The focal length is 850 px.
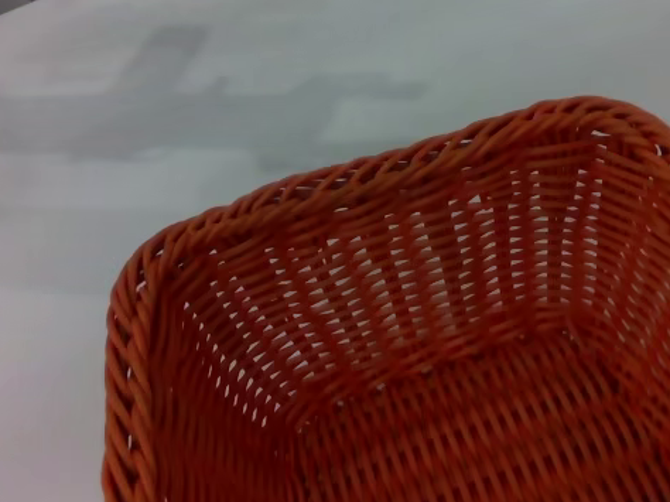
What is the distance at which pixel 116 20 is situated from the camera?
0.679 meters

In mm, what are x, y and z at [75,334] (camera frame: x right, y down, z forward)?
(-131, 42, 448)

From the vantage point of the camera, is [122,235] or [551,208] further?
[122,235]

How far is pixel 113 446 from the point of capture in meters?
0.246

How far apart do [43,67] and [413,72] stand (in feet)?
0.976

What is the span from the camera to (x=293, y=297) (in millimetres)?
323

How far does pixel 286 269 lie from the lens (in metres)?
0.314

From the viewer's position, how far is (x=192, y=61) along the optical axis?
0.605m

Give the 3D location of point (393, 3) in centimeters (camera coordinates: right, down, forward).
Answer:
(4.1, -17.2, 59.2)

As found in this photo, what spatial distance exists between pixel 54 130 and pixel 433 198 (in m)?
0.364

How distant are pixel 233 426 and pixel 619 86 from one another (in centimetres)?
29.1

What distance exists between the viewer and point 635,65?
478 mm

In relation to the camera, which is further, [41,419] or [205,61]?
[205,61]

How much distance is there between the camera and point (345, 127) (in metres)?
0.504

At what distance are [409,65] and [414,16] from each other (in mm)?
60

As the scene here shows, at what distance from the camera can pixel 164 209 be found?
49.6cm

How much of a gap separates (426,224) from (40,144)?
355 mm

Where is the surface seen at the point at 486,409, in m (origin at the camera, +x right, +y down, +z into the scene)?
(0.062, 0.065, 0.350)

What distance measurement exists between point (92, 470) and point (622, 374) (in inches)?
9.10

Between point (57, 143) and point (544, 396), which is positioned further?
point (57, 143)

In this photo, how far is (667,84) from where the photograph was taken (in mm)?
460
